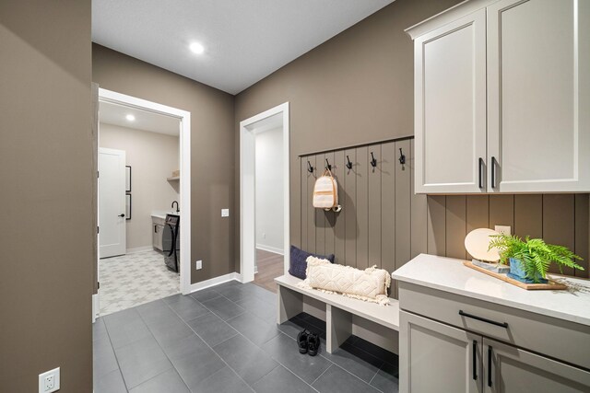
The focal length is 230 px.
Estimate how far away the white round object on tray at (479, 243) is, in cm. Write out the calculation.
Edges: (465, 249), (498, 249)
Actual span ≈ 19.6 cm
Span in the image = 498 - 465 = 33 px
Depth = focal length · actual span / span in the image = 230 · 19.6 / 33 = 136.6 cm
